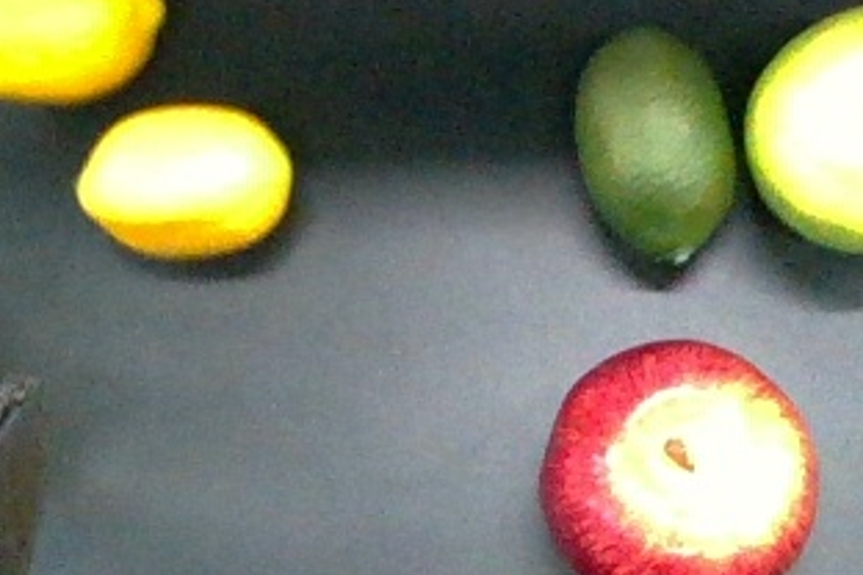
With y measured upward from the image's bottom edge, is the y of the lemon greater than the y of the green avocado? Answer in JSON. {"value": "yes"}
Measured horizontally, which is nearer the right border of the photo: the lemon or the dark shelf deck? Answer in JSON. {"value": "the dark shelf deck"}
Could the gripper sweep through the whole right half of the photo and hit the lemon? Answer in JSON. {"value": "no"}
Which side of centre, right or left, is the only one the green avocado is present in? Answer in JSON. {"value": "right"}
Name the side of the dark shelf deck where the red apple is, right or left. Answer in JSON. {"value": "right"}
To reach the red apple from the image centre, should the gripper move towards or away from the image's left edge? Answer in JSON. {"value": "away from"}
